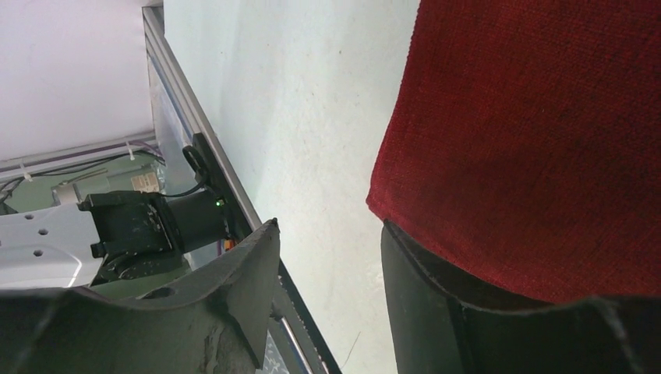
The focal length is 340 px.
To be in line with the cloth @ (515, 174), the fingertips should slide 6.5 centimetres right.
